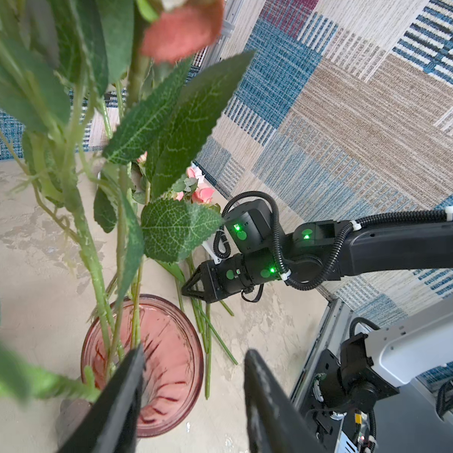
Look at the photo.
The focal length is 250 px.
the vase at (169,338) left or right of hand:
left
the vase at (169,338) forward separation from fingertips along the gripper's axis (centimeters):
10.6
